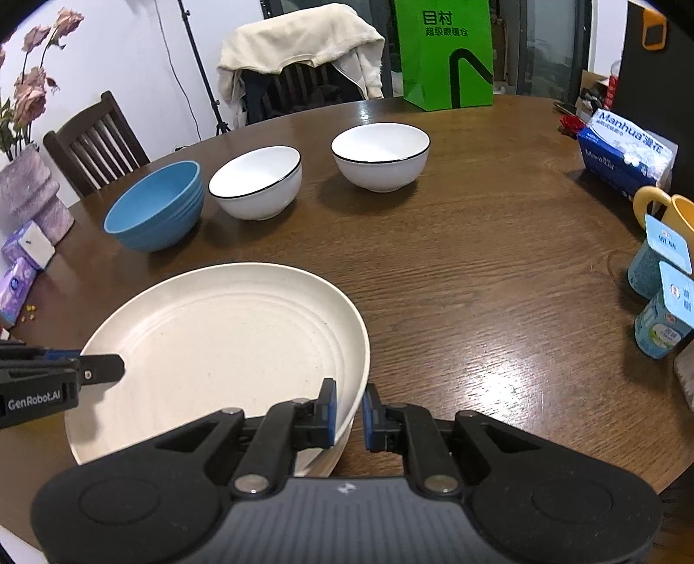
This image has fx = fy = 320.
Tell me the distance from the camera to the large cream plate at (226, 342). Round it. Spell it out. Nineteen centimetres.
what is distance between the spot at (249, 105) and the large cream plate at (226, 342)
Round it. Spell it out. One hundred twenty-eight centimetres.
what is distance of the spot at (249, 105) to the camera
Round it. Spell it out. One hundred eight centimetres.
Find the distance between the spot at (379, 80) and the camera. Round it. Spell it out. One hundred twelve centimetres.
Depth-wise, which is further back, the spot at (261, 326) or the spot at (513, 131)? The spot at (513, 131).
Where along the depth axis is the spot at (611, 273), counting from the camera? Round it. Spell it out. Twenty-six centimetres.
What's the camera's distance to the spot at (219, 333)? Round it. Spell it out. Twenty centimetres.
